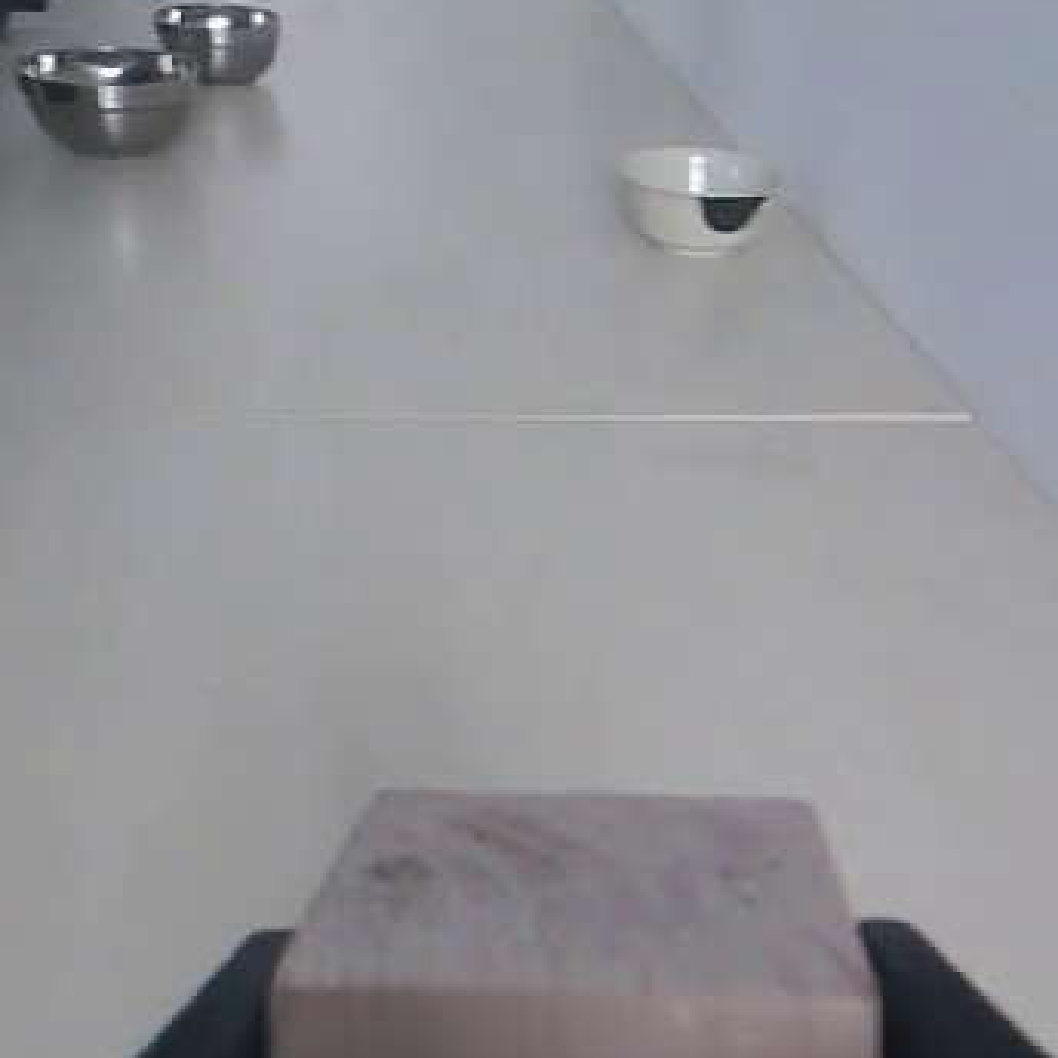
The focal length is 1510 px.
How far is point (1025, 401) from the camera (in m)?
0.858
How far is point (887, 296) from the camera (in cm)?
105.4
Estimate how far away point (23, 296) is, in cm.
98.9
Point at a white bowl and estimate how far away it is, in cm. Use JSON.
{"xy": [693, 198], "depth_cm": 111.4}
